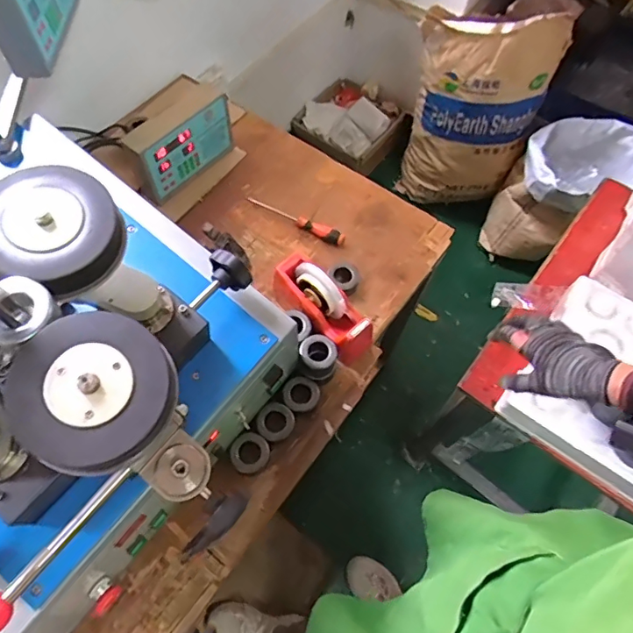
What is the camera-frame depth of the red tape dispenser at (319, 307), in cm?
86.0
